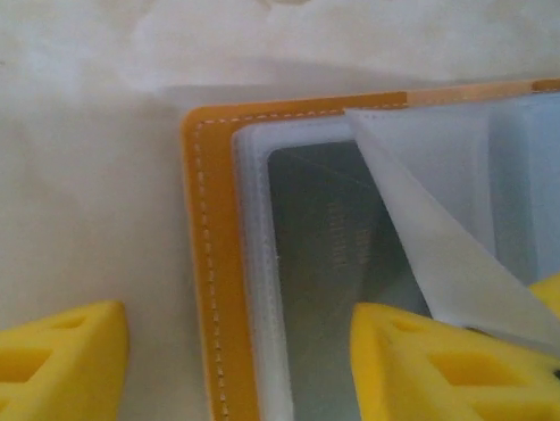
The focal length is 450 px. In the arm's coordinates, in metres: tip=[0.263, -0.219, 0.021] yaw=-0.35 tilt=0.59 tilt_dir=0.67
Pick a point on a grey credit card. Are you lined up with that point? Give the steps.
Grey credit card: at (335, 242)
Going straight down, the gripper lands at: (238, 323)
Offset right in the picture ≈ 0.021 m
Offset up in the picture ≈ 0.016 m
Picture right, in the arm's axes = (cos(yaw), sin(yaw)) = (cos(-0.35), sin(-0.35)) = (0.939, -0.343)
Picture up, in the arm's axes = (-sin(yaw), cos(yaw)) = (0.343, 0.939)
Move = offset right · picture right + offset up · picture up = 0.021 · (0.939, -0.343) + 0.016 · (0.343, 0.939) = (0.025, 0.008) m
Goal = tip + move = (0.263, -0.219) + (0.025, 0.008) = (0.288, -0.211) m
Distance to move = √(0.025² + 0.008²) = 0.026 m
Lined up (within 0.02 m)? 0.026 ≥ 0.02, so no
